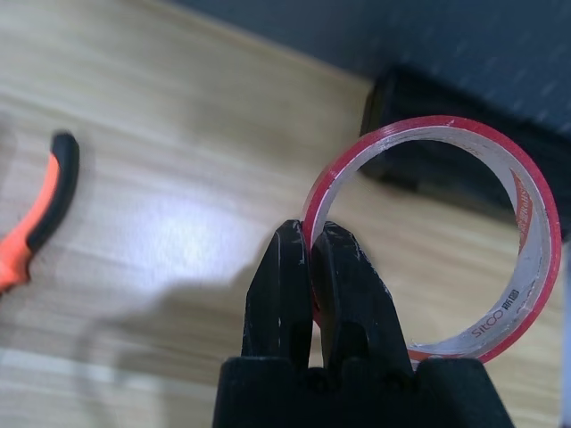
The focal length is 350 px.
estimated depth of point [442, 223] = 0.280m.
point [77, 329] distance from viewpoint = 0.199m.
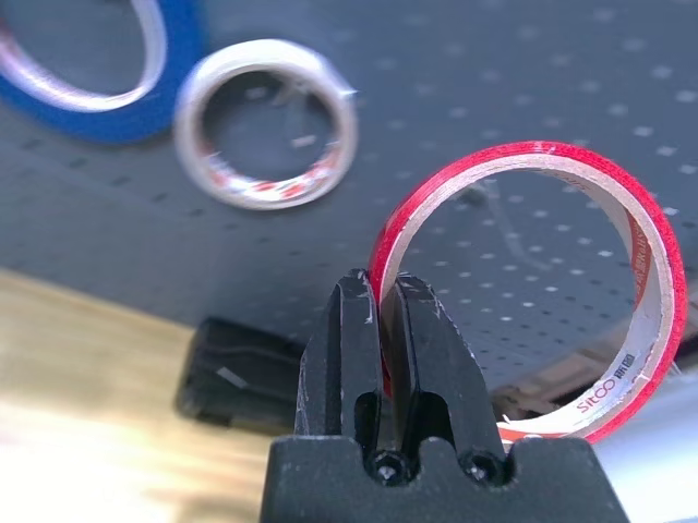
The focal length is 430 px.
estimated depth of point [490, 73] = 0.223m.
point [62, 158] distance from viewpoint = 0.255m.
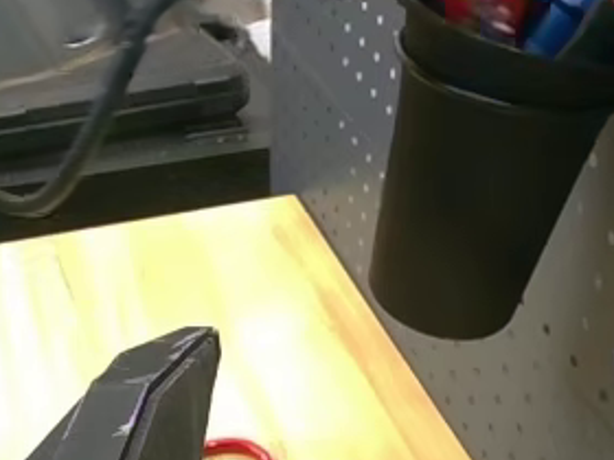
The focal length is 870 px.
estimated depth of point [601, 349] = 0.386m.
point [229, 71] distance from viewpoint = 1.120m.
